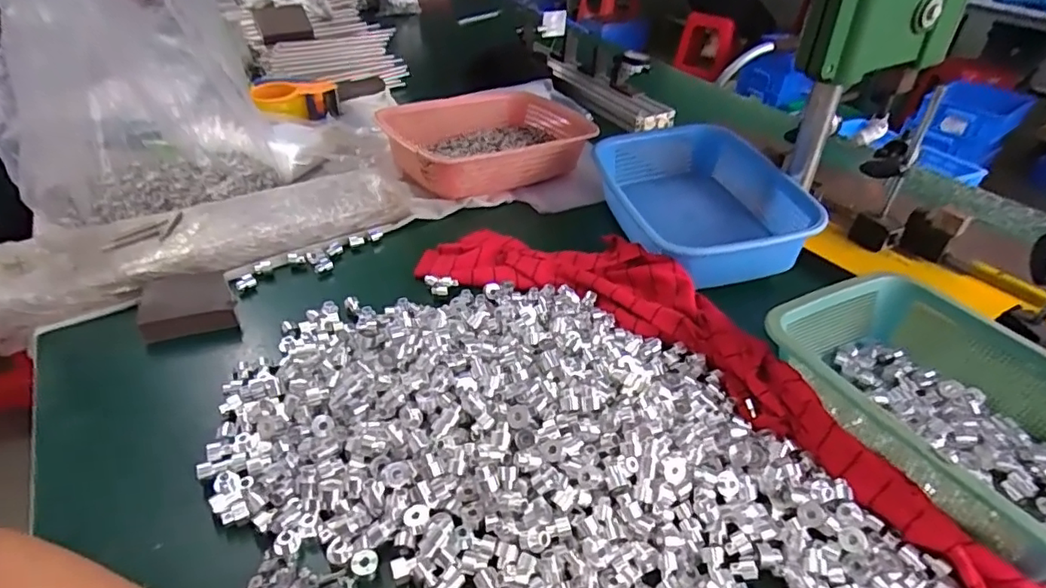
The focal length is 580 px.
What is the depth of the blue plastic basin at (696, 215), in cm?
72.2
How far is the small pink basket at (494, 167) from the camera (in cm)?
86.9
